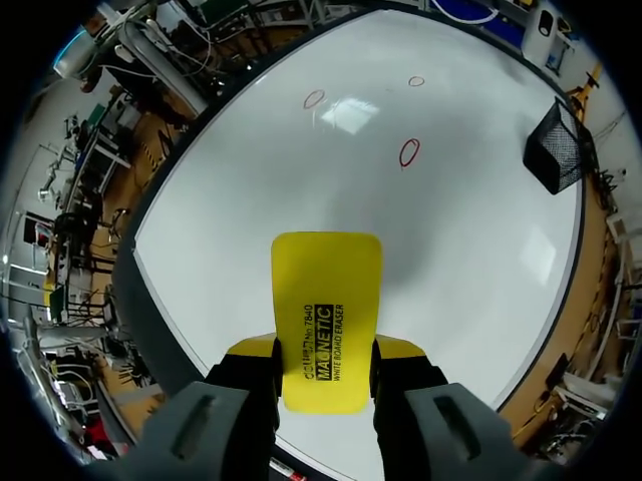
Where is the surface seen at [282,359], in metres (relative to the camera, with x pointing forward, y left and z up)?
(0.089, 0.021, -0.055)

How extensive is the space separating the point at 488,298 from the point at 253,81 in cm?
48.0

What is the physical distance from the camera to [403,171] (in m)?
0.199

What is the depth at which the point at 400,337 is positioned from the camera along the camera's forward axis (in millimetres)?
172

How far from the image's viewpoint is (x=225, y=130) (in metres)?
0.269

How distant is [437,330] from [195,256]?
288mm

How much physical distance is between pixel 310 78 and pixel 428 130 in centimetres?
20.1

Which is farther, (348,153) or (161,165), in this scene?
(161,165)

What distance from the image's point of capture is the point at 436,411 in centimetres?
4.1

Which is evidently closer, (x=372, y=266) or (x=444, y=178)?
(x=372, y=266)

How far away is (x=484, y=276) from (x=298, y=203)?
0.671ft

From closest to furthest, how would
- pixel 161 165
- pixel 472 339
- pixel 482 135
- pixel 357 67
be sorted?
pixel 472 339, pixel 482 135, pixel 357 67, pixel 161 165

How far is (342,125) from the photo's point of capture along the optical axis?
22.5 centimetres

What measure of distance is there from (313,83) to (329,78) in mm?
26

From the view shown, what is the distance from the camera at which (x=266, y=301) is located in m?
0.204

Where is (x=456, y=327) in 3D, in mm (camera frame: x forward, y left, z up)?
(162, -124, -78)

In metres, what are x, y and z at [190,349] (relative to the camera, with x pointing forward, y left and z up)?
(0.214, 0.181, -0.139)

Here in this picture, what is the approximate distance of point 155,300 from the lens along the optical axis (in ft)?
0.792

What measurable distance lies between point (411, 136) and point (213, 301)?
0.980ft

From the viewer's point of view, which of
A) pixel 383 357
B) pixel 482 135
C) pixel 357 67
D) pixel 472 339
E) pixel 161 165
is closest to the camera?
pixel 383 357

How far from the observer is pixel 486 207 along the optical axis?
0.174 m

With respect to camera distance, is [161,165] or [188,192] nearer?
[188,192]

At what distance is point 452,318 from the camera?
165 millimetres
